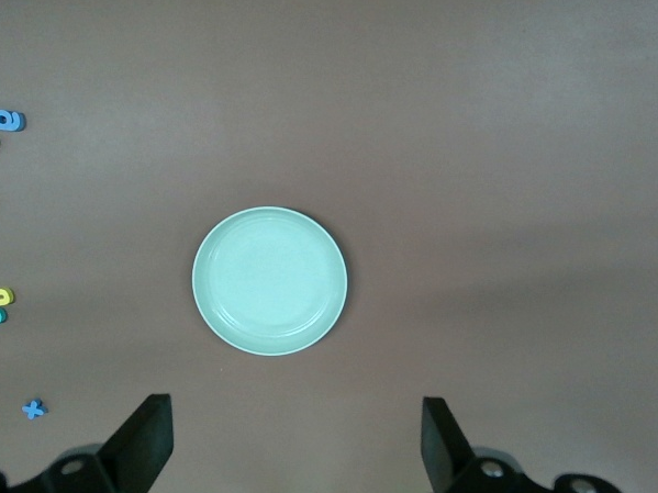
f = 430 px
The camera's distance to the point at (298,299) comes out to 57.0 centimeters.
From the lens, the point at (258,365) is about 59.5 centimeters away.
The distance from the camera to the point at (380,129) is 53.3 centimeters.
